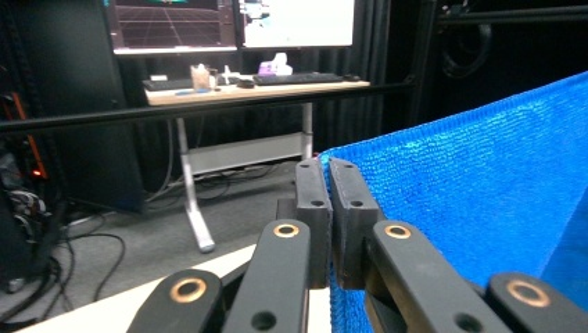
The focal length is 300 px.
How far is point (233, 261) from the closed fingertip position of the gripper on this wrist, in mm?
415

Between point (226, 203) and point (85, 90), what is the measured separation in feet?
3.028

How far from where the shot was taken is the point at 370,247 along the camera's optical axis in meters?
0.073

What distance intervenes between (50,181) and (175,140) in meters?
0.668

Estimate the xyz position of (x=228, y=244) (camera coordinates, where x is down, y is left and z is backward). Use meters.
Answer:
(0.389, 0.330, -1.500)

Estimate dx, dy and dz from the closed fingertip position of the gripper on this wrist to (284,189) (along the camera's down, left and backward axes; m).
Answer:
(0.142, 0.072, -1.901)

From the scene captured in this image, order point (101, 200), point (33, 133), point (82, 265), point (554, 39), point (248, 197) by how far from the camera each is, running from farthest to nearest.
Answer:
point (248, 197)
point (101, 200)
point (82, 265)
point (554, 39)
point (33, 133)

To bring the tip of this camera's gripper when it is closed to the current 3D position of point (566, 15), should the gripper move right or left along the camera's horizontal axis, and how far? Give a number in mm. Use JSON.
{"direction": "right", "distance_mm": 841}

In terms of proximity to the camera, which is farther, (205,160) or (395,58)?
(205,160)

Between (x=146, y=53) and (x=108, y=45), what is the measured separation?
0.534 feet

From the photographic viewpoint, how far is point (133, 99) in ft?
5.377

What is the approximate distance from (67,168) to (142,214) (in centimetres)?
52.2

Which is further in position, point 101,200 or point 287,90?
point 101,200

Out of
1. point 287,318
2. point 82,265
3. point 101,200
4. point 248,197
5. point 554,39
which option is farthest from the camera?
point 248,197

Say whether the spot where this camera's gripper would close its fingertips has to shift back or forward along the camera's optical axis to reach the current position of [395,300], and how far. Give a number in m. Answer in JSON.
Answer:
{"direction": "back", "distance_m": 0.054}

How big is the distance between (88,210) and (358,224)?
2052 millimetres

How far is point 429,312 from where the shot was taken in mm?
49

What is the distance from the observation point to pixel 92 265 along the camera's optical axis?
4.441ft

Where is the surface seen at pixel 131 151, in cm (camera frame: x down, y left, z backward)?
(-6.8, 73.9, -135.5)

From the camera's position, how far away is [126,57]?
4.279 feet

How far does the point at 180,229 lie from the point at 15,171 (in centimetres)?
81.2

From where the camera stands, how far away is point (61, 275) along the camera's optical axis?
4.254ft

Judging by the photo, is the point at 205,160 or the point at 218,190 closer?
the point at 205,160

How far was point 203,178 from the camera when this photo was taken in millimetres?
2123

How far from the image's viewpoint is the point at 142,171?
6.088 feet

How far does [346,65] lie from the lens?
235.6cm

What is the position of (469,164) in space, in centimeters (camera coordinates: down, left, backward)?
(-0.1, -10.1, -17.3)
